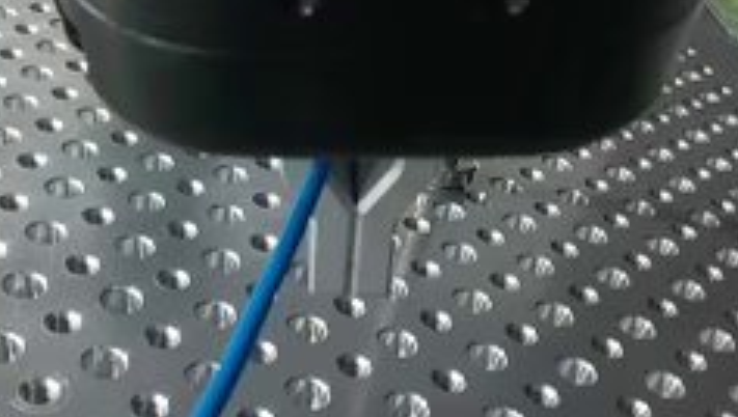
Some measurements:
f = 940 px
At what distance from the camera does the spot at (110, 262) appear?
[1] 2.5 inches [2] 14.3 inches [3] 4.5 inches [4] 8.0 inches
[4] 8.0 inches

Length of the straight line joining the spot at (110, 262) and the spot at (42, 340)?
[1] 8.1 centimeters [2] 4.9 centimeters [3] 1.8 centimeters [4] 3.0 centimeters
[4] 3.0 centimeters

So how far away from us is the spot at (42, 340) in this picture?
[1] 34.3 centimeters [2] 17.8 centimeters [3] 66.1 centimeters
[2] 17.8 centimeters

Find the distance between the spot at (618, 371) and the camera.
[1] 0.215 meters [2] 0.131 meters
[1] 0.215 meters

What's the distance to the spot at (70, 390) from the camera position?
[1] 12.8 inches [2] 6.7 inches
[2] 6.7 inches

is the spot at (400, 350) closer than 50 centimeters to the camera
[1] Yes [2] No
[1] Yes

